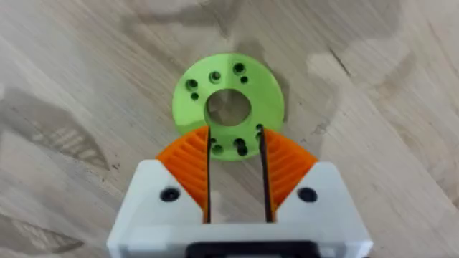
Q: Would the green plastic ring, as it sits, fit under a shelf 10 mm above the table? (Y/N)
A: N
